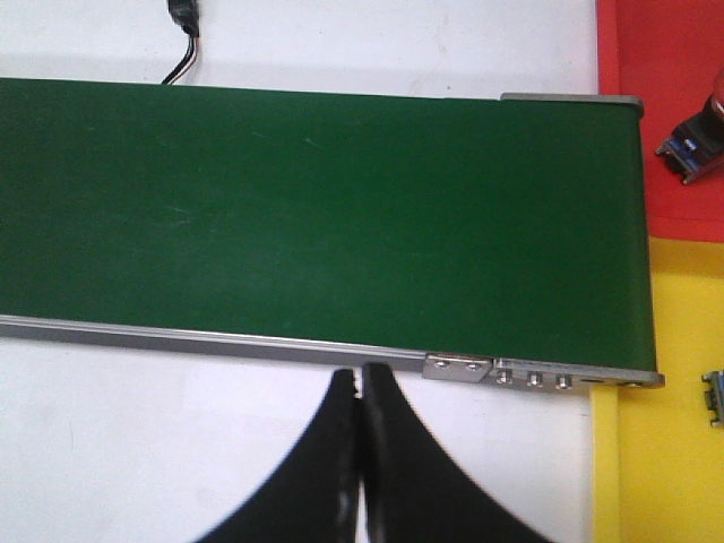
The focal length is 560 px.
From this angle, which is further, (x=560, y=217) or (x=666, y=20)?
(x=666, y=20)

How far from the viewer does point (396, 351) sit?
279mm

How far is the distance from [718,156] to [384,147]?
206mm

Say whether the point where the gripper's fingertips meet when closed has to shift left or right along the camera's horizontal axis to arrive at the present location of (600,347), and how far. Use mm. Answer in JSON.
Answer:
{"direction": "right", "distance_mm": 114}

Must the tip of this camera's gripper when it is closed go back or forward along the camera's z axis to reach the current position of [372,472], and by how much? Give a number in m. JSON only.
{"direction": "back", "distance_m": 0.030}

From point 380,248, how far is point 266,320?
0.07m

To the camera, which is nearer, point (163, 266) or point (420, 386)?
point (163, 266)

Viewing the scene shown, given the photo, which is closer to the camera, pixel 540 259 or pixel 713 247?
pixel 540 259

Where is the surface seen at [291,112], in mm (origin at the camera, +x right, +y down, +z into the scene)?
(-40, -86, 329)

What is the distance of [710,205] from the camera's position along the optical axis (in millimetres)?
364

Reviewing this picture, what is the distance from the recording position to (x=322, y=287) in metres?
0.29

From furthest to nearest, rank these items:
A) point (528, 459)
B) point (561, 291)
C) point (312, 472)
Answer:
1. point (528, 459)
2. point (561, 291)
3. point (312, 472)

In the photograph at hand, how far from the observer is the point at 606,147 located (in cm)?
30.9

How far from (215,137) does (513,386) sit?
0.751ft

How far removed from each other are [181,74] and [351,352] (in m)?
0.27

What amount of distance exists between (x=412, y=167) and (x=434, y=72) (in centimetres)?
13.7

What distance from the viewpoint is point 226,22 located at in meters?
0.44

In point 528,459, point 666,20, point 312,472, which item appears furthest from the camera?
point 666,20

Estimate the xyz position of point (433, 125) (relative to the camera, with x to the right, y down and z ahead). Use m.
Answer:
(0.043, -0.077, 0.321)

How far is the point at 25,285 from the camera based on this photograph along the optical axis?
0.990 ft

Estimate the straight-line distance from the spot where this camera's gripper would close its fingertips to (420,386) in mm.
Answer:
227

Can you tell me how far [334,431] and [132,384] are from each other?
0.30 m

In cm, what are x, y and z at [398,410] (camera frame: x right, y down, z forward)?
(0.7, 2.5, 9.3)

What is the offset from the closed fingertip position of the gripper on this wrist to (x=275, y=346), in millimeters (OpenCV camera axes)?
(-46, 14, 171)

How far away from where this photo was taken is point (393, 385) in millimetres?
101

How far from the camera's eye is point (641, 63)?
1.333 feet

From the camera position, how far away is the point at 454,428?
0.33 meters
